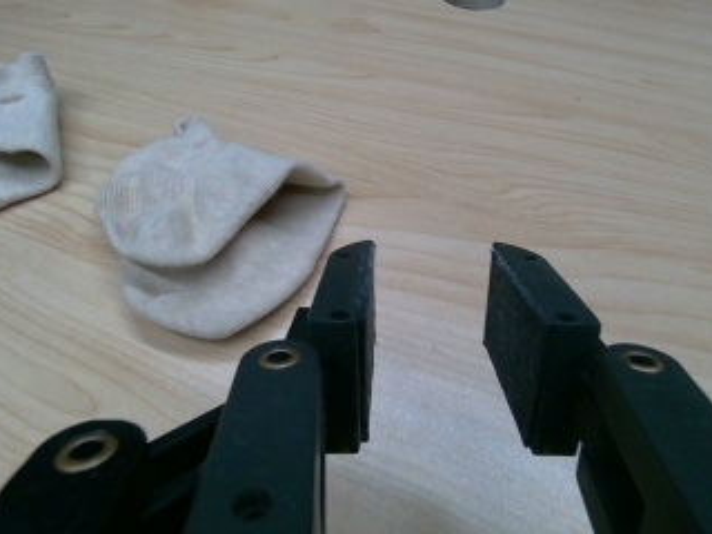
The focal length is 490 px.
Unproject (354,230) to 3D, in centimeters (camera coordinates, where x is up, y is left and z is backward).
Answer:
(1.5, 0.0, -20.4)

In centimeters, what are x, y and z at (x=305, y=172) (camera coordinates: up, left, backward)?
(3.7, 1.9, -19.3)

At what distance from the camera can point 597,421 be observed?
0.067 metres

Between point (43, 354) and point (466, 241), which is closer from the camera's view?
point (43, 354)

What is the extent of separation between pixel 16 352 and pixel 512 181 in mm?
207

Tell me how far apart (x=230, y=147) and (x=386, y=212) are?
0.071m

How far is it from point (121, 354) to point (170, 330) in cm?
1.7

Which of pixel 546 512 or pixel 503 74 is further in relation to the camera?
pixel 503 74

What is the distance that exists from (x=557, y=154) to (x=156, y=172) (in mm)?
187

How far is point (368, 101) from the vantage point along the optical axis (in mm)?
272

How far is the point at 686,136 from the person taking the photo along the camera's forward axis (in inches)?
9.67

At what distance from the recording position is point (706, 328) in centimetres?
16.6

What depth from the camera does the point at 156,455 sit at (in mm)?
64

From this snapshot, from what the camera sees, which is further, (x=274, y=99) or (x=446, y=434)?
(x=274, y=99)

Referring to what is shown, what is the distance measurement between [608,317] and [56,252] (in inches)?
8.46

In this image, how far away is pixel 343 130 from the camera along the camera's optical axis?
0.253 m

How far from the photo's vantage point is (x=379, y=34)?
1.086ft

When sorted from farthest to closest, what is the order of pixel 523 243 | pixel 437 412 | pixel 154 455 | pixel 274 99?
pixel 274 99
pixel 523 243
pixel 437 412
pixel 154 455

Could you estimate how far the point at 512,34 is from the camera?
1.083ft

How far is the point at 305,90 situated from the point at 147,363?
18.2 cm

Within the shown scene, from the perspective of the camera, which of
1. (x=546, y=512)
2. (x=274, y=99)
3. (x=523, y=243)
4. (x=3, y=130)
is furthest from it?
(x=274, y=99)

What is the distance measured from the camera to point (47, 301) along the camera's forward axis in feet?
0.605

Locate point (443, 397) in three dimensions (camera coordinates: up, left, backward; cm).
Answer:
(-4.2, -2.8, -15.3)
